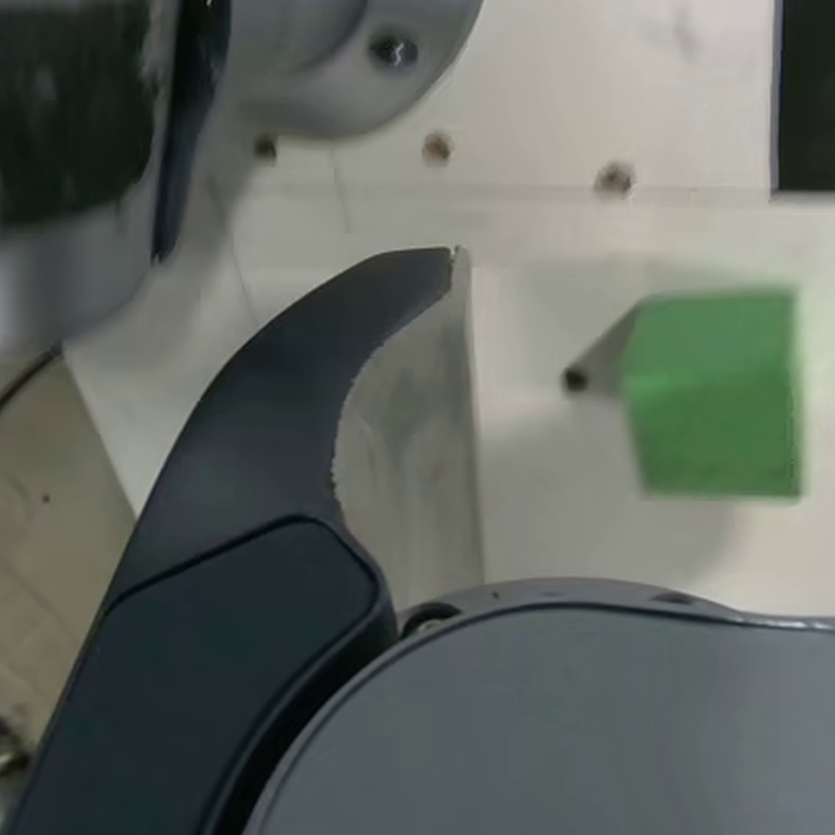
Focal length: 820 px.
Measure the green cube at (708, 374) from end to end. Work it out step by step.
Real span ≈ 5.3 cm
Edge pixels: (705, 295), (714, 493)
Span in pixels = √((714 - 705)² + (493 - 295)²) = 198 px
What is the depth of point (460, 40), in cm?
21.0
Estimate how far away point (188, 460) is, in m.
0.084
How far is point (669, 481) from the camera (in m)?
0.214
